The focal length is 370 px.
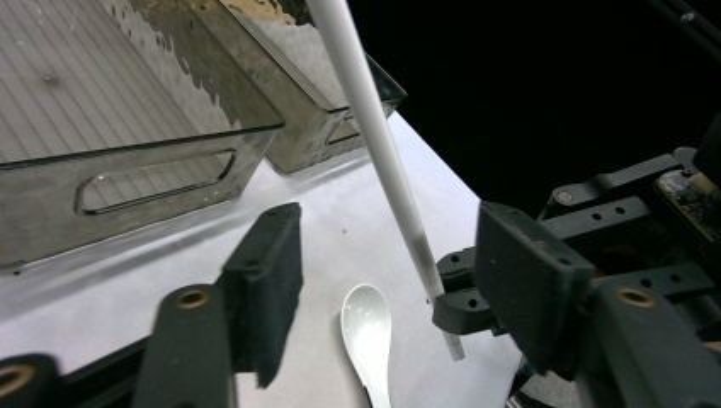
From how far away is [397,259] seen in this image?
340mm

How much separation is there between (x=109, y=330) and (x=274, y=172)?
0.565 ft

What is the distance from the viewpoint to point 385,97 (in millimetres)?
407

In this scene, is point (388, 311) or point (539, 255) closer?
point (539, 255)

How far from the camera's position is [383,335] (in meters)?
0.260

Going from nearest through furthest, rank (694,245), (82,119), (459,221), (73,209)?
(694,245) < (73,209) < (82,119) < (459,221)

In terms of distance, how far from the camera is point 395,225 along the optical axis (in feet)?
1.214

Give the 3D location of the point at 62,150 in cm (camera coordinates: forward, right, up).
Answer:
(22.4, -18.3, 3.3)

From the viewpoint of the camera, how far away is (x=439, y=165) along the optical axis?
0.507 meters

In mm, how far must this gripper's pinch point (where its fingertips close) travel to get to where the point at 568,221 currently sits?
78

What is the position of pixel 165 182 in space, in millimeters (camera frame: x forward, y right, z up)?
(250, -132, 15)

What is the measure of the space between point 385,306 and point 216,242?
127 millimetres

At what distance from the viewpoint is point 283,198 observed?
308 millimetres

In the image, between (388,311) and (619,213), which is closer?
(619,213)

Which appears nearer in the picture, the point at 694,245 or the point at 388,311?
the point at 694,245

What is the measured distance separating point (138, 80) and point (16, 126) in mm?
98

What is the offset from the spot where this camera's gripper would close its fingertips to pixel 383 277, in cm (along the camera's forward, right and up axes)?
(20.1, 1.0, -5.5)

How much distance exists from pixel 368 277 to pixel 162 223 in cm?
15.8

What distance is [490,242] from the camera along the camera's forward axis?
0.299 ft

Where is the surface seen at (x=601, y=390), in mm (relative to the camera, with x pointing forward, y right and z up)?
(62, 41, -32)

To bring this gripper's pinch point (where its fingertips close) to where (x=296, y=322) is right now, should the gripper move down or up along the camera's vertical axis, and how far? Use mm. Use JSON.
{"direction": "down", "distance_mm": 70}

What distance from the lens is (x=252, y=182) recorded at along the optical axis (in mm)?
298

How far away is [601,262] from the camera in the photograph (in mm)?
154

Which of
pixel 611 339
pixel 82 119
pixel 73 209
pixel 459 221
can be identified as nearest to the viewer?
pixel 611 339

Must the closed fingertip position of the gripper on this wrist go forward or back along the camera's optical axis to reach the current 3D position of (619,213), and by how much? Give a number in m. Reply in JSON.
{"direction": "forward", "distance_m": 0.031}

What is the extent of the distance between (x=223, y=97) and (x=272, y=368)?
0.240 meters

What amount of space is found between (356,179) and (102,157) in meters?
0.250
